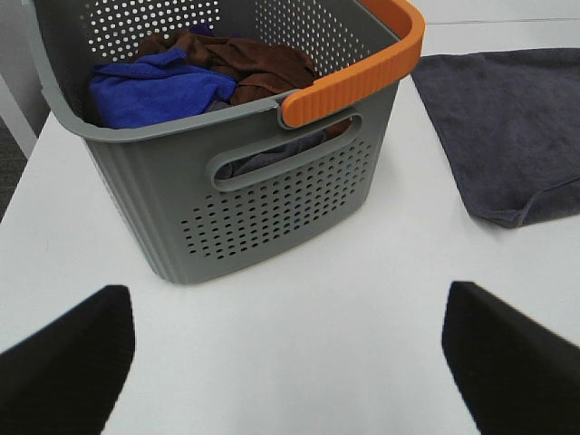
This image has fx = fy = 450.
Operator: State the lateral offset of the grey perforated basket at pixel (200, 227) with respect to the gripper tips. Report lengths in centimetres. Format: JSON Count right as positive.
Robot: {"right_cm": -6.2}
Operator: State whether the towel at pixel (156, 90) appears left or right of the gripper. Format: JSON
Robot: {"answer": "left"}
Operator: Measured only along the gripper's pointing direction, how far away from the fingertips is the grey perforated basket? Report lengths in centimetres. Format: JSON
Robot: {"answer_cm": 20.4}
